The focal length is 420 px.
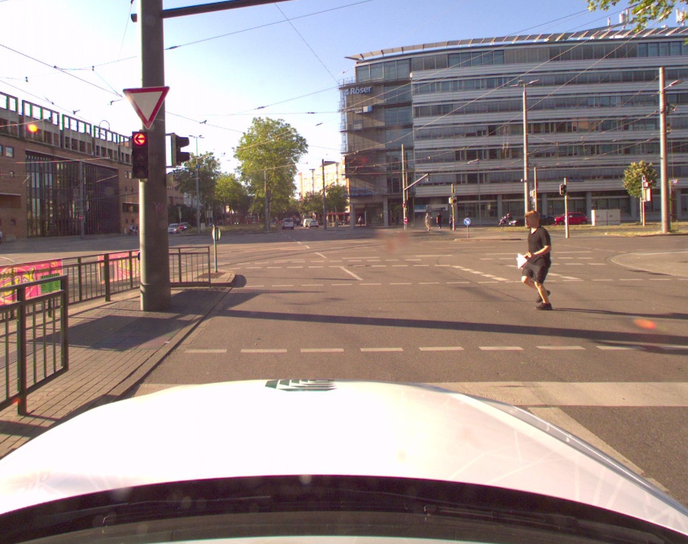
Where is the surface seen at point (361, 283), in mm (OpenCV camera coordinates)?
(377, 245, 10427)

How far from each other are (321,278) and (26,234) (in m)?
64.2

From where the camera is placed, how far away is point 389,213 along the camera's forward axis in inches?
2865

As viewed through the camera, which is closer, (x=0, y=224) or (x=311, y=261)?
(x=311, y=261)

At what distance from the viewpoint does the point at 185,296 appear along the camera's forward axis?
8455 millimetres

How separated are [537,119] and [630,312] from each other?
197ft

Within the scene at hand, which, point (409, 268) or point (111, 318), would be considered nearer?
point (111, 318)

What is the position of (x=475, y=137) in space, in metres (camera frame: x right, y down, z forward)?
(17.99, -18.43, 59.37)

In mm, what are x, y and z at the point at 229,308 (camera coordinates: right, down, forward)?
(-2114, 644, 7614)

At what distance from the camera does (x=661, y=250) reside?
61.2ft

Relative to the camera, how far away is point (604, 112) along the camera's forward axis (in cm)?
5959

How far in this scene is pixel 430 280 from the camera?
11.0 m

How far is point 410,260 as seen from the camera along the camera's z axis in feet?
52.4

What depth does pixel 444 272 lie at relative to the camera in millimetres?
12582

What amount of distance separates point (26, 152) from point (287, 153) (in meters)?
38.8

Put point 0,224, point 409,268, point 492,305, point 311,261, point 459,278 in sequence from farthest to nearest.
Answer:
point 0,224
point 311,261
point 409,268
point 459,278
point 492,305

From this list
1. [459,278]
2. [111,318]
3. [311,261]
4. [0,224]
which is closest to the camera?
[111,318]

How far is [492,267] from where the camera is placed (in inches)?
538

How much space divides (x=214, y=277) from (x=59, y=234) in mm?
65348

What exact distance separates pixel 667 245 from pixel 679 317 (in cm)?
1666

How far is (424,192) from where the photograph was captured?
60662 millimetres

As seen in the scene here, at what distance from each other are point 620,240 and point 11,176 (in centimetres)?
6747

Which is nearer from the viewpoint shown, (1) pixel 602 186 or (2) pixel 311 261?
(2) pixel 311 261
